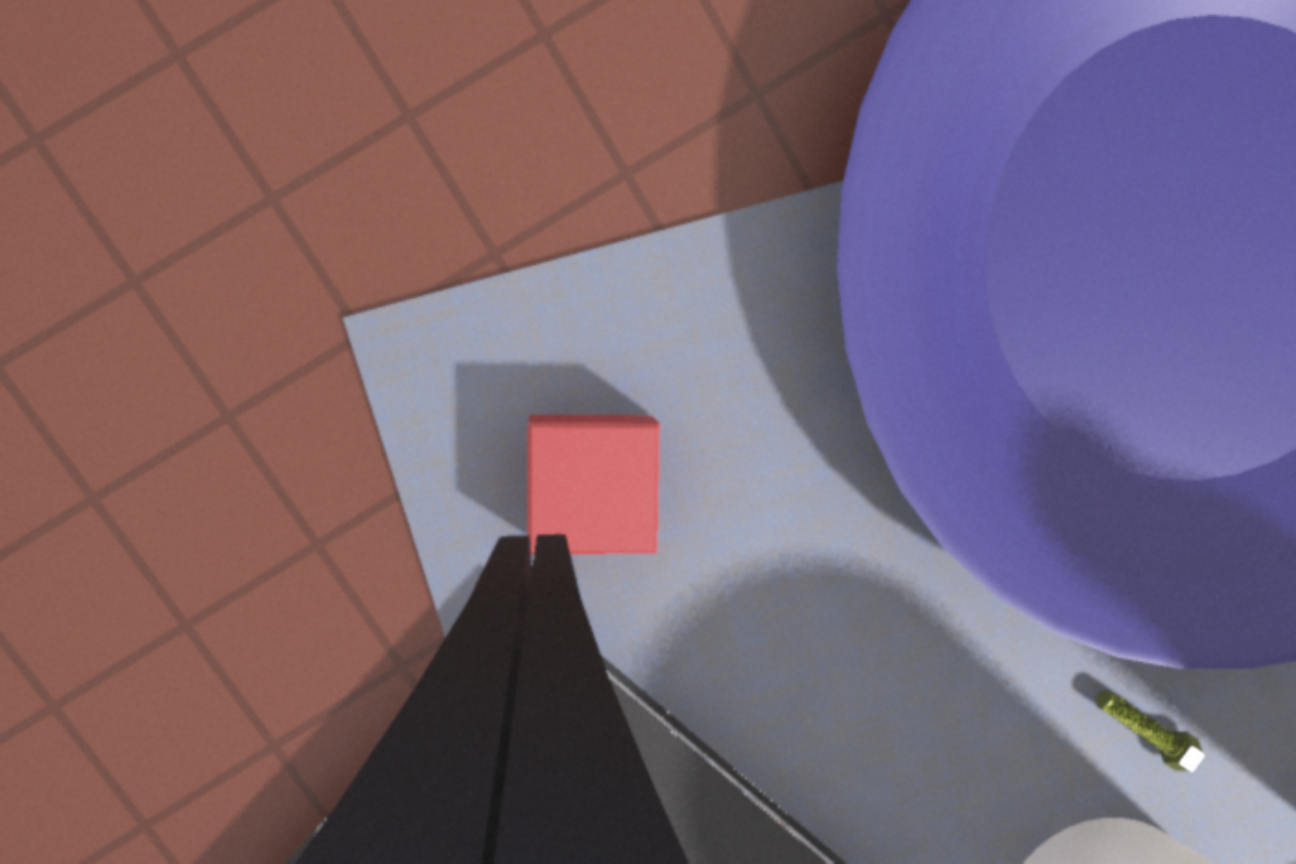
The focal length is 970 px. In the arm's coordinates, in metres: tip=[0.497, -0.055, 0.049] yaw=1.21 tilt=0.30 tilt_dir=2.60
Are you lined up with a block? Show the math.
Block: at (594, 481)
Going straight down, the gripper lands at: (541, 445)
Offset right in the picture ≈ 0.012 m
Offset up in the picture ≈ -0.009 m
Picture right, in the arm's axes = (cos(yaw), sin(yaw)) = (cos(1.21), sin(1.21)) = (0.353, 0.936)
Picture up, in the arm's axes = (-sin(yaw), cos(yaw)) = (-0.936, 0.353)
Move = offset right * picture right + offset up * picture up = 0.012 * (0.353, 0.936) + (-0.009) * (-0.936, 0.353) = (0.013, 0.008) m
New position = tip + move = (0.497, -0.055) + (0.013, 0.008) = (0.510, -0.047) m
Length of the move = sqrt(0.013^2 + 0.008^2) = 0.015 m
Lined up (within 0.02 m)? 0.015 < 0.02, so yes
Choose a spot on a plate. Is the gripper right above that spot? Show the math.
Plate: at (1158, 303)
Going straight down, the gripper lands at: (541, 445)
Offset right in the picture ≈ 0.159 m
Offset up in the picture ≈ 0.028 m
Picture right, in the arm's axes = (cos(yaw), sin(yaw)) = (cos(1.21), sin(1.21)) = (0.353, 0.936)
Picture up, in the arm's axes = (-sin(yaw), cos(yaw)) = (-0.936, 0.353)
Move = offset right * picture right + offset up * picture up = 0.159 * (0.353, 0.936) + 0.028 * (-0.936, 0.353) = (0.030, 0.159) m
New position = tip + move = (0.497, -0.055) + (0.030, 0.159) = (0.527, 0.104) m
Length of the move = sqrt(0.030^2 + 0.159^2) = 0.162 m
Lined up (within 0.02 m)? 0.162 >= 0.02, so no
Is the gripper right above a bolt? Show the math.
Bolt: at (1167, 741)
Going straight down, the gripper lands at: (541, 445)
Offset right in the picture ≈ 0.164 m
Offset up in the picture ≈ -0.090 m
Picture right, in the arm's axes = (cos(yaw), sin(yaw)) = (cos(1.21), sin(1.21)) = (0.353, 0.936)
Picture up, in the arm's axes = (-sin(yaw), cos(yaw)) = (-0.936, 0.353)
Move = offset right * picture right + offset up * picture up = 0.164 * (0.353, 0.936) + (-0.090) * (-0.936, 0.353) = (0.142, 0.122) m
New position = tip + move = (0.497, -0.055) + (0.142, 0.122) = (0.639, 0.067) m
Length of the move = sqrt(0.142^2 + 0.122^2) = 0.187 m
Lined up (within 0.02 m)? 0.187 >= 0.02, so no
